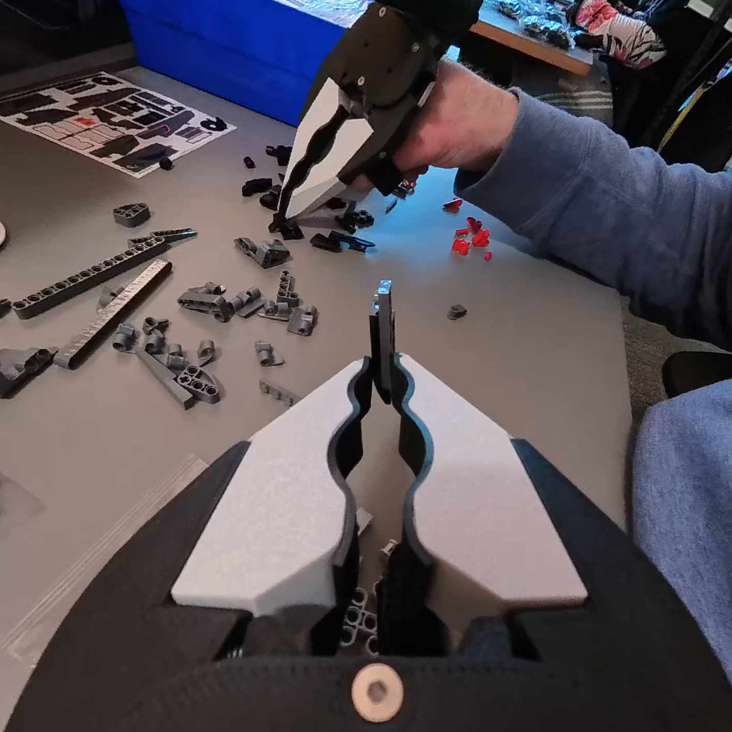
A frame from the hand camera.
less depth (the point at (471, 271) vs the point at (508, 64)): The point at (471, 271)
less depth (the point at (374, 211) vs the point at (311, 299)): The point at (311, 299)
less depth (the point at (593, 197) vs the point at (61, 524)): The point at (61, 524)
